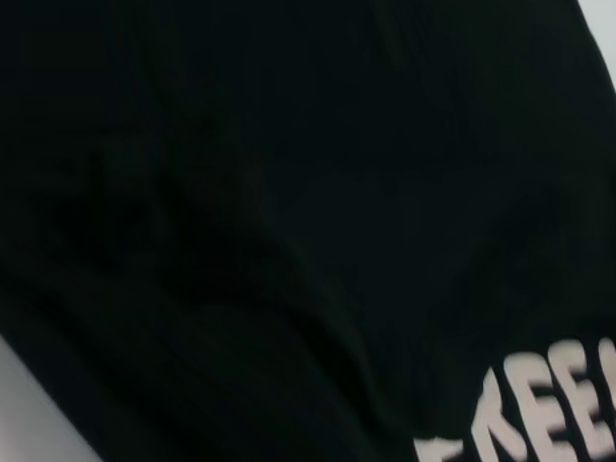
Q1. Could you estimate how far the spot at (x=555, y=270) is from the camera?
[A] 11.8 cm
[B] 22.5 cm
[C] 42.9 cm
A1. [C] 42.9 cm

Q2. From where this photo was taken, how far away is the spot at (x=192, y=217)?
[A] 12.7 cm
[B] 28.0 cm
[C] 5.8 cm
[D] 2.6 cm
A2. [B] 28.0 cm

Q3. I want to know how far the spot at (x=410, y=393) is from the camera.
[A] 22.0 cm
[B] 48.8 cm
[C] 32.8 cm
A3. [C] 32.8 cm

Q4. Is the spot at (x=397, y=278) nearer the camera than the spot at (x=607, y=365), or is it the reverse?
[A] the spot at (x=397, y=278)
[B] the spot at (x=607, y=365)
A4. [A] the spot at (x=397, y=278)

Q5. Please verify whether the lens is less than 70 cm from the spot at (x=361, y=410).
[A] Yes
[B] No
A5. [A] Yes

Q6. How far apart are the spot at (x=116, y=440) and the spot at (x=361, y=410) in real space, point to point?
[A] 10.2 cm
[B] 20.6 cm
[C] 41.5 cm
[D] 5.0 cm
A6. [A] 10.2 cm

